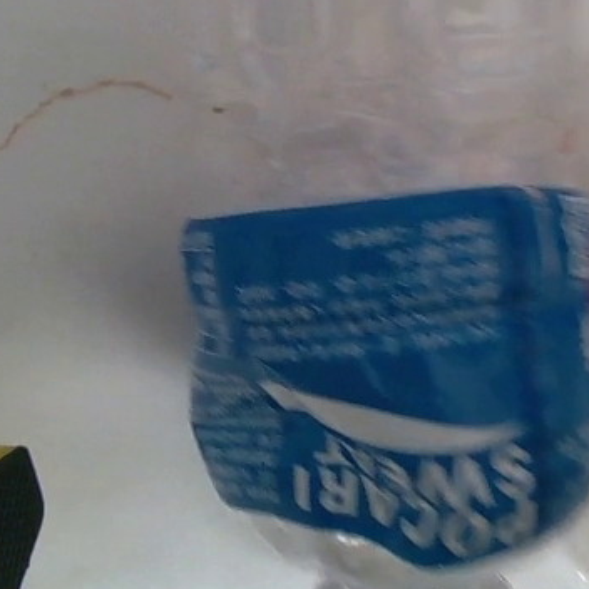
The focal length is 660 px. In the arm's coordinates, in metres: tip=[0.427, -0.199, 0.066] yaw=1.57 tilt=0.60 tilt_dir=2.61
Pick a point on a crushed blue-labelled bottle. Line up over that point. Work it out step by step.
Crushed blue-labelled bottle: pixel (392, 368)
Where the gripper would land: (363, 478)
Error right in the image ≈ -0.001 m
Error up in the image ≈ 0.018 m
Image right, in the arm's axes = (cos(yaw), sin(yaw)) = (cos(1.57), sin(1.57)) = (0.001, 1.000)
Image up, in the arm's axes = (-sin(yaw), cos(yaw)) = (-1.000, 0.001)
Move = error right × image right + error up × image up = -0.001 × (0.001, 1.000) + 0.018 × (-1.000, 0.001) = (-0.018, -0.001) m
Target = tip + move = (0.427, -0.199) + (-0.018, -0.001) = (0.409, -0.200) m
Distance to move = √((-0.018)² + (-0.001)²) = 0.018 m
Lined up to begin with (within 0.02 m)? 0.018 < 0.02, so yes
